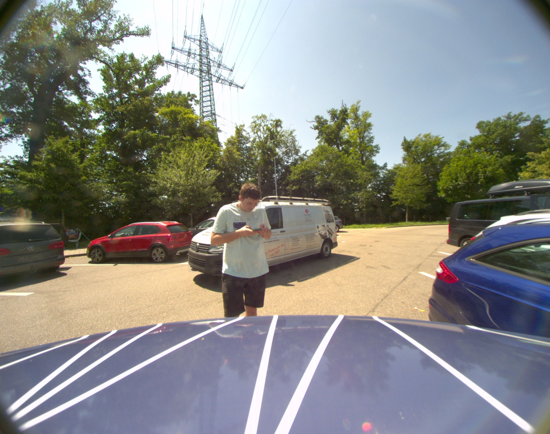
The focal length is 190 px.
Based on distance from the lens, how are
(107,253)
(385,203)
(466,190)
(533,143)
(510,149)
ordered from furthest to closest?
(510,149)
(533,143)
(385,203)
(466,190)
(107,253)

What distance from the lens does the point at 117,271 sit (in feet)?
21.2

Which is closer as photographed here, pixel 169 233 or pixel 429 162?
pixel 169 233

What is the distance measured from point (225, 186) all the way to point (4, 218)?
1735cm

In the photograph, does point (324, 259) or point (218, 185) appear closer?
point (324, 259)

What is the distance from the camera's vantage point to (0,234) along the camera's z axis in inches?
193

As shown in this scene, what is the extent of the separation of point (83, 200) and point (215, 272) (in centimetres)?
1621

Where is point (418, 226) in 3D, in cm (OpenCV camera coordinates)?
(1665, 81, 2249)

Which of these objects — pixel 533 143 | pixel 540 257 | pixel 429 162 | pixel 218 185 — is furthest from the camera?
pixel 533 143

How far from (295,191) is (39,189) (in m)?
22.3

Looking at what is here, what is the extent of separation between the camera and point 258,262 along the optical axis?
2.03 metres

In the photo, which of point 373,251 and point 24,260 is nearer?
point 24,260

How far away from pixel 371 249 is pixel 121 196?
25005mm

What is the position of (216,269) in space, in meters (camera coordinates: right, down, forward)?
(-0.57, 0.48, 1.88)

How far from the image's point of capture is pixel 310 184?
31620 millimetres

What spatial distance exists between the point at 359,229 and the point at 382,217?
18610 millimetres

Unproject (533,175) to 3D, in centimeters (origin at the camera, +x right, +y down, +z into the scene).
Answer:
(1952, -332, 1461)

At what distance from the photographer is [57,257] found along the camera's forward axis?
18.8ft

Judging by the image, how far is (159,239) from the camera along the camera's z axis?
6.89 m

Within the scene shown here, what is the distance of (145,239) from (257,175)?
2434 cm

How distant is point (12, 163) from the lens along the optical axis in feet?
59.5

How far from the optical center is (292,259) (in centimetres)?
547

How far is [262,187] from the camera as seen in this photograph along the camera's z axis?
2857cm
